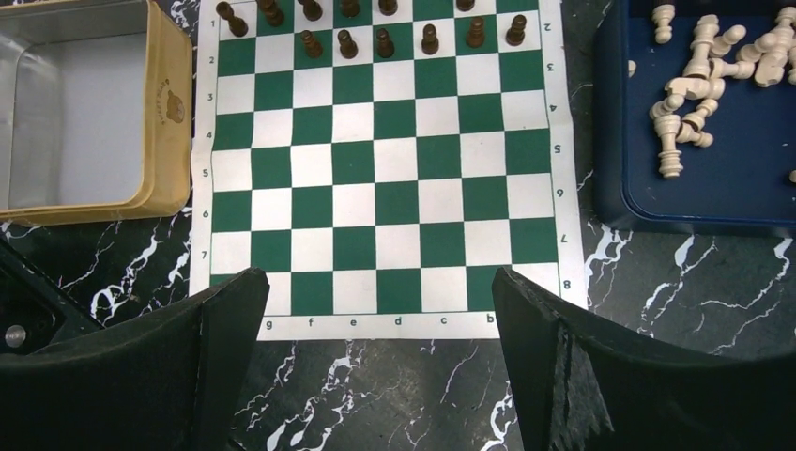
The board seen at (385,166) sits 21.4 centimeters from the gripper's fingertips.
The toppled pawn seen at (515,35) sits 28.8 centimeters from the gripper's fingertips.
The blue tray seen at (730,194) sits 32.1 centimeters from the gripper's fingertips.
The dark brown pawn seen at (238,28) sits 33.6 centimeters from the gripper's fingertips.
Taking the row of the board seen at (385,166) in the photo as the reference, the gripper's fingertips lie below it.
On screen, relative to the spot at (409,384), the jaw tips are higher.
